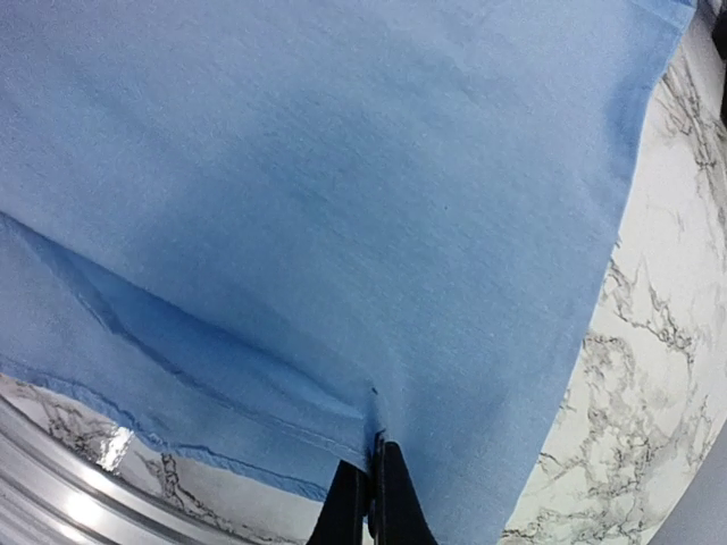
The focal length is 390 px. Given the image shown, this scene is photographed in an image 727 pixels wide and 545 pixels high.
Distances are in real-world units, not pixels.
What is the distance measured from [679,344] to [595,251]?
122mm

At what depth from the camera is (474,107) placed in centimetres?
13.6

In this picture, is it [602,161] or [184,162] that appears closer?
[184,162]

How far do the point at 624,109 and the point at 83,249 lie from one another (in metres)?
0.246

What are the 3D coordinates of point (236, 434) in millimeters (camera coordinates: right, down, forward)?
(-43, 61, 131)

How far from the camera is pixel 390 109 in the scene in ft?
0.425

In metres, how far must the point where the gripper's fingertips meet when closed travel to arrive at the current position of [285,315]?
0.057

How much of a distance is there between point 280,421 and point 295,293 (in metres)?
0.048

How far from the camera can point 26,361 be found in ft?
0.359

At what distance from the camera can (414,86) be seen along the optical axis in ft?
0.427

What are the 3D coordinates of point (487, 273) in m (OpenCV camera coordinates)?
(0.052, 0.001, 0.146)

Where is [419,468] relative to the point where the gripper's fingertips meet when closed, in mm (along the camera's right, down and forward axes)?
(27, 33, 56)

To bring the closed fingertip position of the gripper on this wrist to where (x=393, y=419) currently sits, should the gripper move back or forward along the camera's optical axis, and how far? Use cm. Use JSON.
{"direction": "forward", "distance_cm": 5.0}

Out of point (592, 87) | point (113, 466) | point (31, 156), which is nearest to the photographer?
point (31, 156)

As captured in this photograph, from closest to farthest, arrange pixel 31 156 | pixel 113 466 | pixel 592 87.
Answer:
pixel 31 156
pixel 113 466
pixel 592 87

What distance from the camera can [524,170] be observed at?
14.5cm

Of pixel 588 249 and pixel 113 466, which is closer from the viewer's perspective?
pixel 113 466

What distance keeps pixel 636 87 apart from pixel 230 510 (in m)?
0.283

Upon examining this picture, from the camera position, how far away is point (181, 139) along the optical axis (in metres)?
0.116

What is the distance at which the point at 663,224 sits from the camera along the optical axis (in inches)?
6.86

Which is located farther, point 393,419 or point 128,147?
point 393,419

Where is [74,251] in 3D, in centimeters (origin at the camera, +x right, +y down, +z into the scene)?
(-9.7, -0.6, 11.2)

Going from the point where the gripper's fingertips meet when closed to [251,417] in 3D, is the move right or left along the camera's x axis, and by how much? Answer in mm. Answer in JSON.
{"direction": "left", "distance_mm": 38}

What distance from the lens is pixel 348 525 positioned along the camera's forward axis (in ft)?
0.198

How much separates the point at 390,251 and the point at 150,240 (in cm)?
8.2

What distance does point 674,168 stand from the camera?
0.173m

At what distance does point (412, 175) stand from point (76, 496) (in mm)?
195
